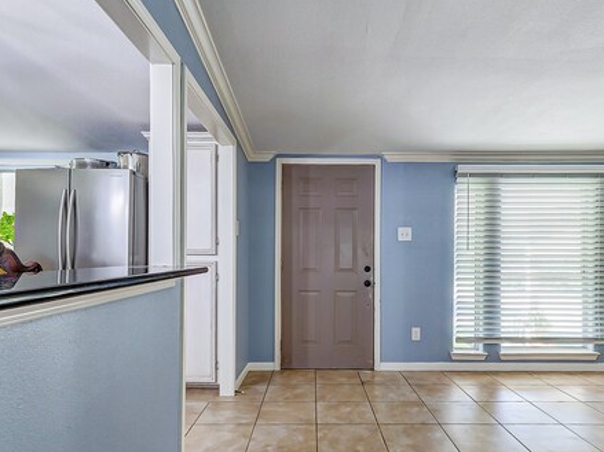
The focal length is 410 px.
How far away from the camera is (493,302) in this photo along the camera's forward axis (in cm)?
391

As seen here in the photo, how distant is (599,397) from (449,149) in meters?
2.50

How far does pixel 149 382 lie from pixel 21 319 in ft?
2.66

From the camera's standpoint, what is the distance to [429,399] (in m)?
3.07

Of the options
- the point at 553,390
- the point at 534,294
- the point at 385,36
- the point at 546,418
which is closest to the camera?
the point at 385,36

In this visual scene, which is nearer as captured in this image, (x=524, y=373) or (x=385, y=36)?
(x=385, y=36)

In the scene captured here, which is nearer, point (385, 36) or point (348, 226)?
point (385, 36)

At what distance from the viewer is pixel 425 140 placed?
3675 mm

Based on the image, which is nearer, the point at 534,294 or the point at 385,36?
the point at 385,36

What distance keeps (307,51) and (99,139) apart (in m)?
2.59

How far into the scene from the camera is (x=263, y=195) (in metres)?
4.10

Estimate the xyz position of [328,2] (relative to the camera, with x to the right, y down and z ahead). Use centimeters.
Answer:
(12, -96, 180)

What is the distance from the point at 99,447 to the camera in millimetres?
1190

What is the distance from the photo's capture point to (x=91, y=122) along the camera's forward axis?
3.51 meters

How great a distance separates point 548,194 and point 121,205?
382 cm

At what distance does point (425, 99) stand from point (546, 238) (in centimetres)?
220

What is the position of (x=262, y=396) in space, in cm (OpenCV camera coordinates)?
(-31, 137, 320)

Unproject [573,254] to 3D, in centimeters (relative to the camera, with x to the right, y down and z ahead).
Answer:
(271, 29, 386)

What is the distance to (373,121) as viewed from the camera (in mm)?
3212

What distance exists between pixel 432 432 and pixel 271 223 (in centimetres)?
238

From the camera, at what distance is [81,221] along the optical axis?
2610 millimetres

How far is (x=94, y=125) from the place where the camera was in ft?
11.7

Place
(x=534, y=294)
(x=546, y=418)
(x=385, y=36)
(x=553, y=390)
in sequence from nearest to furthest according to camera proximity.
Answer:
1. (x=385, y=36)
2. (x=546, y=418)
3. (x=553, y=390)
4. (x=534, y=294)
